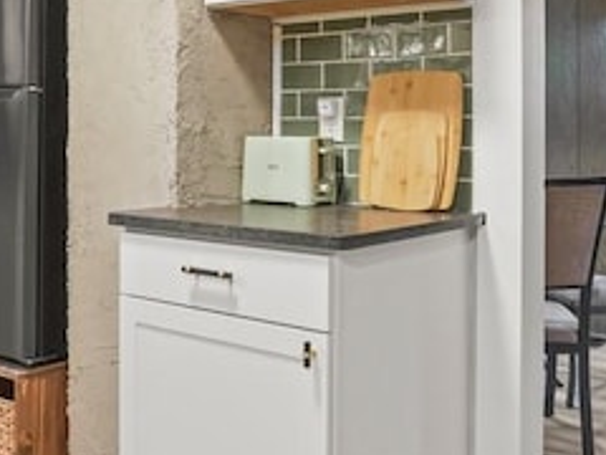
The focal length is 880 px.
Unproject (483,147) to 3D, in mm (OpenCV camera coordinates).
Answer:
(456, -209, 2300)

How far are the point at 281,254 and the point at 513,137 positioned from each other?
73cm

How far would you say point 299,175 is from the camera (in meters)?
2.43

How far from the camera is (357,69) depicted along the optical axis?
8.38ft

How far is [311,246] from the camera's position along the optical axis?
1835 millimetres

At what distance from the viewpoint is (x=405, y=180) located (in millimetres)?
2402

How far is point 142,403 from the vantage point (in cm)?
218

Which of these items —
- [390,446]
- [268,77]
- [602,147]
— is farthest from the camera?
[602,147]

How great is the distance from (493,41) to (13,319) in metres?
1.65

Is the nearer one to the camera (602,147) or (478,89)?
(478,89)

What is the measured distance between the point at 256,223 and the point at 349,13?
32.8 inches

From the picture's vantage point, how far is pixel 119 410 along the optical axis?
7.86 feet

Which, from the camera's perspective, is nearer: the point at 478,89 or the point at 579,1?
the point at 478,89

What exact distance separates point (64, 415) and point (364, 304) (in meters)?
1.29

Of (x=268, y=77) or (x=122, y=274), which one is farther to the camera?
(x=268, y=77)

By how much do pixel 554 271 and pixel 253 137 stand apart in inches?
48.4

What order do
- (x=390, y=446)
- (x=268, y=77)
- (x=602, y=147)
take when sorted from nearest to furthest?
(x=390, y=446) < (x=268, y=77) < (x=602, y=147)

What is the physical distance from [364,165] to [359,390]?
77 cm

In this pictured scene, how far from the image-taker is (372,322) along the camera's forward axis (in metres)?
1.95

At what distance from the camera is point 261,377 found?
195 centimetres

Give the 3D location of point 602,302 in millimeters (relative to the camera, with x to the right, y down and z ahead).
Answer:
(1122, 266, 3525)

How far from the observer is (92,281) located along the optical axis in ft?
8.56

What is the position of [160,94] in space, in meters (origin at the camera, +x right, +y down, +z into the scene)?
(-0.40, -0.37, 2.41)
